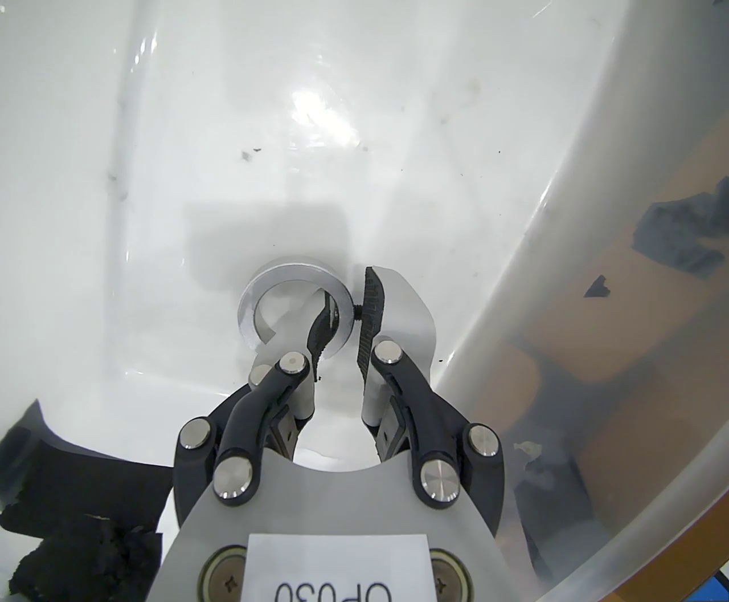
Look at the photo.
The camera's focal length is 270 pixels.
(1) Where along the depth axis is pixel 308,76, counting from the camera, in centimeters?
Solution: 9.6 cm
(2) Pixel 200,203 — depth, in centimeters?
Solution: 10.9 cm
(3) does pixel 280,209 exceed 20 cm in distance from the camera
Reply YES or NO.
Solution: NO
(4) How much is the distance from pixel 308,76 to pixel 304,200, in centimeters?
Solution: 4.4 cm
